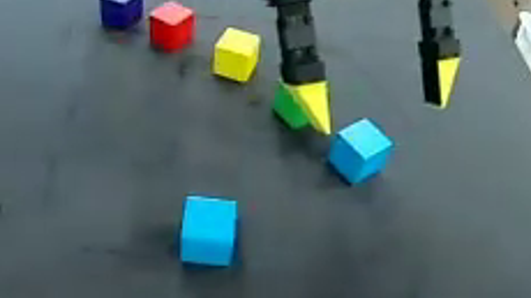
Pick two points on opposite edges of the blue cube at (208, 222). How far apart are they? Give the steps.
Real size ≈ 4.0 cm
Edge pixels: (208, 197), (208, 264)
Size in pixels = 264 − 197 = 67 px
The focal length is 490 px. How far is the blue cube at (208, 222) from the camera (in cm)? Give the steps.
Depth = focal length × real size ÷ size in pixels = 490 × 4.0 ÷ 67 = 29.3 cm
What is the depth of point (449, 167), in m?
0.366
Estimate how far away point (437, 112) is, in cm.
41.1
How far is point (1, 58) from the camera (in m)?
0.415
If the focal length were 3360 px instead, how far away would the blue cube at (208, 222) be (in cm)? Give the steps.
Depth = focal length × real size ÷ size in pixels = 3360 × 4.0 ÷ 67 = 200.6 cm
